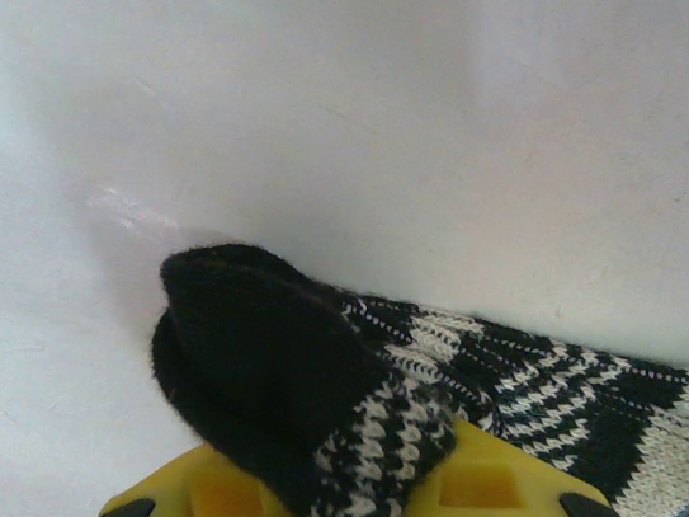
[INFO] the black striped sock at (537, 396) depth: 9.2 cm
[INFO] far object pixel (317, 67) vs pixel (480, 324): Pixel (480, 324)
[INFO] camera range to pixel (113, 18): 6.4 cm
